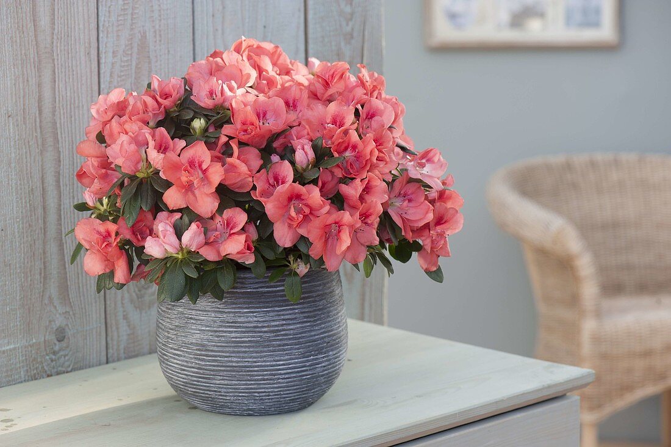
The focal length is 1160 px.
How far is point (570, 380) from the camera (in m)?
1.17
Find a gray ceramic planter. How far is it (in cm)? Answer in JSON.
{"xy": [255, 345], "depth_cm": 103.0}
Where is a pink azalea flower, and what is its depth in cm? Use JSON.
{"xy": [193, 179], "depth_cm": 96.4}
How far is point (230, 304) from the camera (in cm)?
102.9
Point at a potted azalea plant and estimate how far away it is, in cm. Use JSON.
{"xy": [257, 215], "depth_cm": 100.4}
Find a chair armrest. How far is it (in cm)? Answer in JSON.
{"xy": [547, 239], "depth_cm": 226.6}
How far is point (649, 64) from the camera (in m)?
2.85
